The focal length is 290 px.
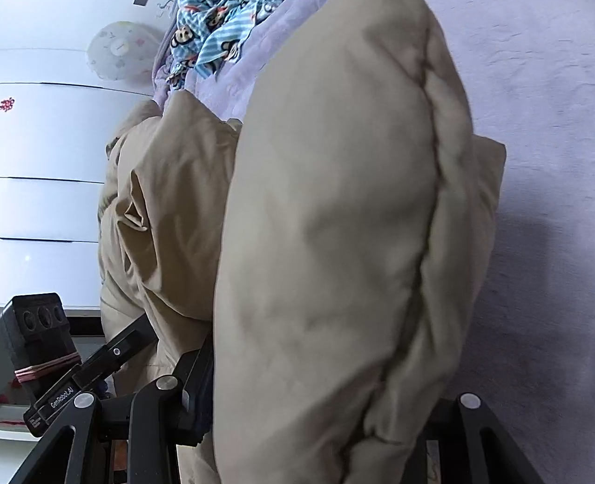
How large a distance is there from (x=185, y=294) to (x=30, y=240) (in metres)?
1.70

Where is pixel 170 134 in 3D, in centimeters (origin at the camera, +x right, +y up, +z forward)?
(-4.8, 4.2, 9.7)

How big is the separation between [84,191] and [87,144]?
34.8 cm

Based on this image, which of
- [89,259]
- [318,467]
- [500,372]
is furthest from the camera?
[89,259]

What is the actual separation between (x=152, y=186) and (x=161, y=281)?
3.5 centimetres

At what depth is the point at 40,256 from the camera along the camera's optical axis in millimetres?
1078

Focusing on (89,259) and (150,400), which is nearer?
(150,400)

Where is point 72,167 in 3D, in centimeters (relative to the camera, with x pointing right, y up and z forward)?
(-136.2, 48.3, 130.4)

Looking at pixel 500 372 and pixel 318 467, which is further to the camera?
pixel 500 372

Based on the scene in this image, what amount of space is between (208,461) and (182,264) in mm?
79

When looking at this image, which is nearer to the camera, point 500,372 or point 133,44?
point 500,372

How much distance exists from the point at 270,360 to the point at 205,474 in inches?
3.10

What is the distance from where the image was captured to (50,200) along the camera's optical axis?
1167 millimetres

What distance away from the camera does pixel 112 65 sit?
1.31 meters

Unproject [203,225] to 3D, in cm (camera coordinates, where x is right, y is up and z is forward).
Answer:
(-3.4, 0.6, 9.9)

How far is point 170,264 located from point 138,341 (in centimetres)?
9.4

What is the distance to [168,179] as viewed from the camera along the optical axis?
0.10 metres

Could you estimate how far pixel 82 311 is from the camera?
112.7 cm

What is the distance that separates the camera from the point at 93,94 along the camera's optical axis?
4.679 ft

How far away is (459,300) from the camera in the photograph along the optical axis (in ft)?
0.19

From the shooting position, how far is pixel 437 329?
0.06 m

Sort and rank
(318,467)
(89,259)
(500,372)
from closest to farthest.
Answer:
(318,467) → (500,372) → (89,259)

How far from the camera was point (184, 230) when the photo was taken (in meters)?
0.10
